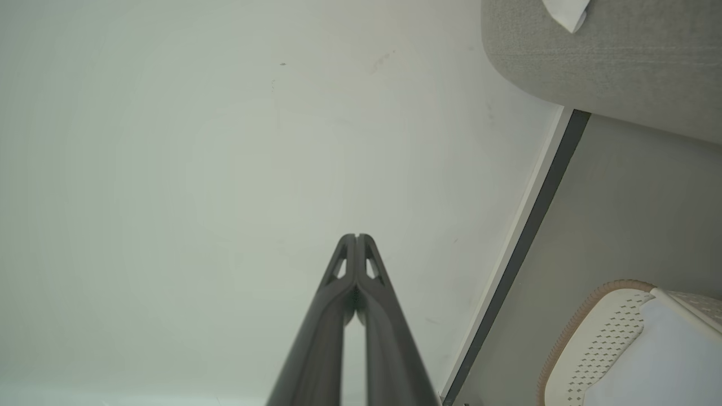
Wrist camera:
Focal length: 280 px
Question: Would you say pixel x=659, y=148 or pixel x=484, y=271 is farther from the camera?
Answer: pixel x=484, y=271

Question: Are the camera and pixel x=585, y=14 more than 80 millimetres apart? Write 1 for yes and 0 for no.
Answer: 1

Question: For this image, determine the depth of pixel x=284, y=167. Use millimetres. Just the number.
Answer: 554

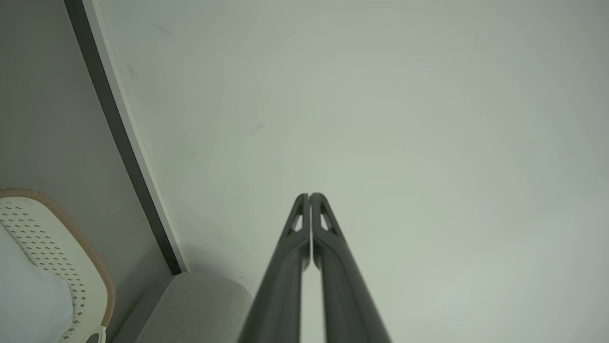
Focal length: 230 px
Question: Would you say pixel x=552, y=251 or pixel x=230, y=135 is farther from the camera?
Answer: pixel x=552, y=251

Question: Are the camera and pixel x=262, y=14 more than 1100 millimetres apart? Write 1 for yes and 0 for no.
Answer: 0

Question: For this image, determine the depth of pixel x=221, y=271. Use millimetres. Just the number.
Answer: 837

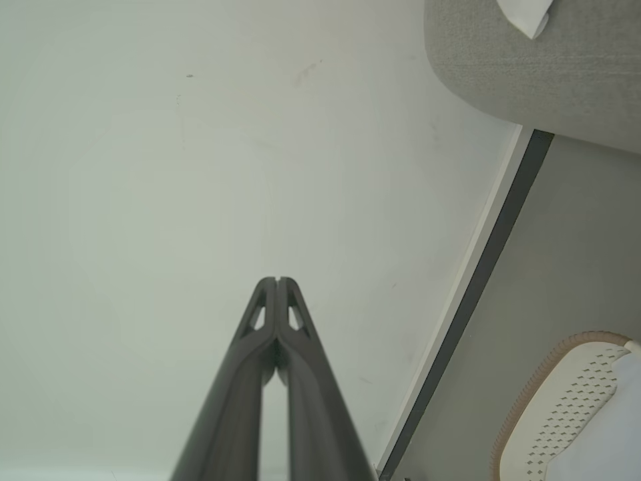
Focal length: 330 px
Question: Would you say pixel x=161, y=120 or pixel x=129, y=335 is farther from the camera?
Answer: pixel x=129, y=335

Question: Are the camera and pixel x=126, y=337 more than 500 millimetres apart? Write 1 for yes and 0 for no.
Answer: 1

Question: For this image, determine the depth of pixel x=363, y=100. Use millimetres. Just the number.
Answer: 524

